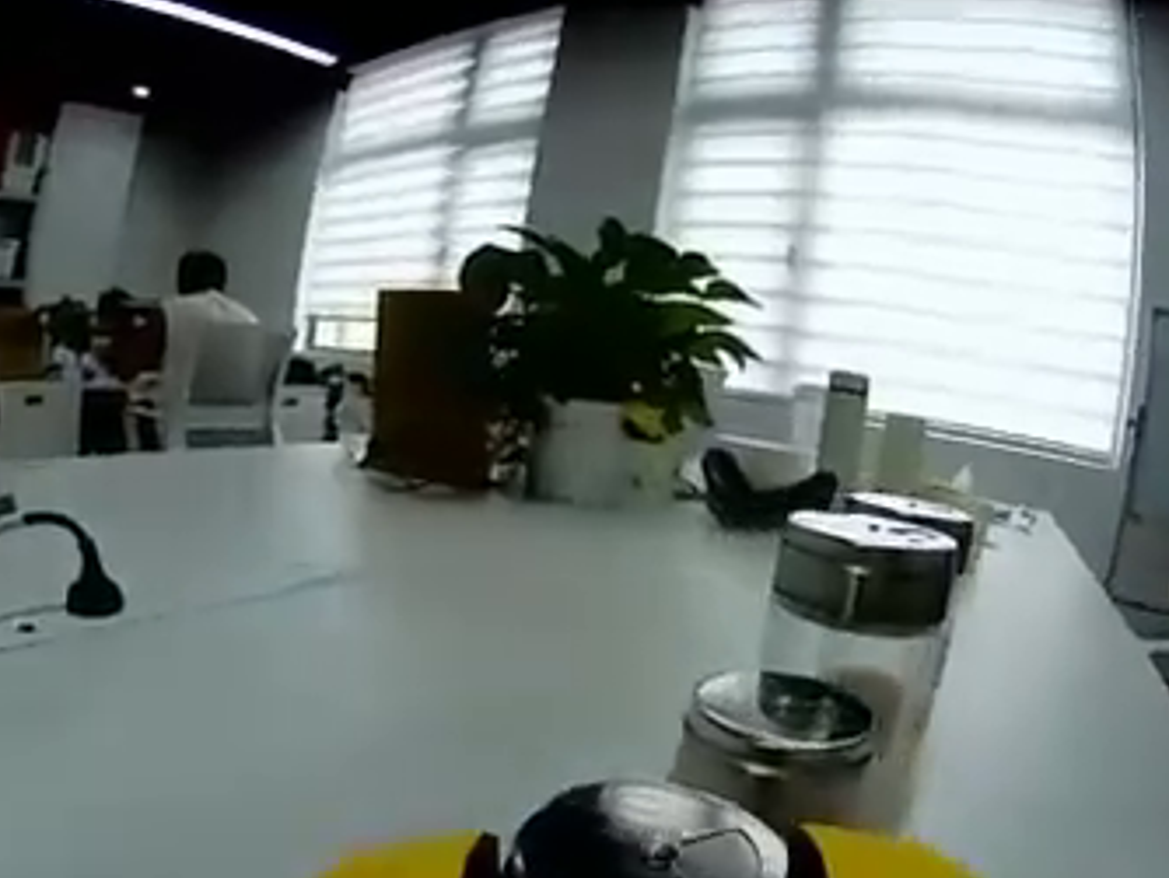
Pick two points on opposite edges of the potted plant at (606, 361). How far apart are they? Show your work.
Actual size ≈ 33.5 cm
Edge pixels: (487, 374), (751, 346)
Size in pixels = sqrt((751 - 487)^2 + (374 - 346)^2) = 265 px
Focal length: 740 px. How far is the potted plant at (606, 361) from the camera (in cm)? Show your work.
Distance = focal length * actual size / size in pixels = 740 * 33.5 / 265 = 93.5 cm
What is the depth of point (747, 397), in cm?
251.1
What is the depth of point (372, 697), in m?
0.316
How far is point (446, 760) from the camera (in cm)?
27.2
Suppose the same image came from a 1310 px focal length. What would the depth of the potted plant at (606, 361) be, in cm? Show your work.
Distance = focal length * actual size / size in pixels = 1310 * 33.5 / 265 = 165.6 cm
